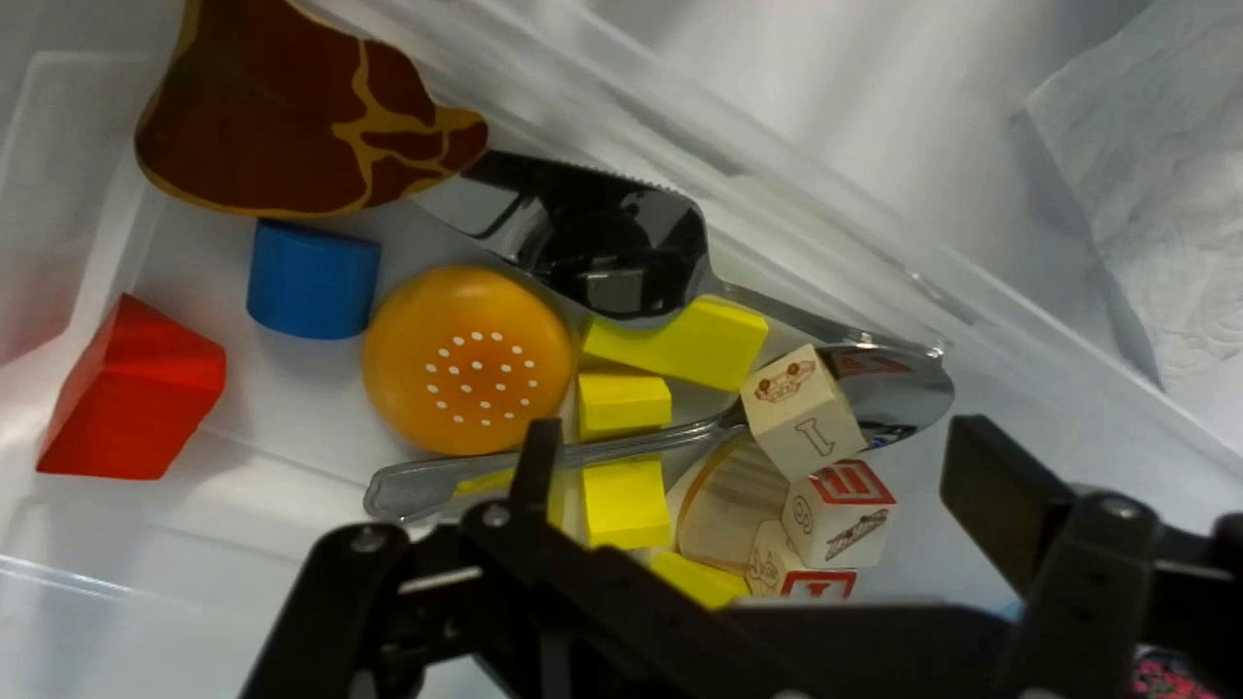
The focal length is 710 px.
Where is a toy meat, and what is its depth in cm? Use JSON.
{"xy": [283, 116], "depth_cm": 19.5}
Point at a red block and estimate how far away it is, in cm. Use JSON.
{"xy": [137, 389], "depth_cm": 20.2}
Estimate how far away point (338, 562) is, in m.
0.10
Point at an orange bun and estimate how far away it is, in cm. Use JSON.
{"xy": [466, 360], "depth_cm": 23.3}
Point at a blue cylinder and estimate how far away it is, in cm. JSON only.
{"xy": [314, 282], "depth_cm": 21.6}
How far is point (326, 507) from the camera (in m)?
0.27
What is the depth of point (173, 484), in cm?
25.1
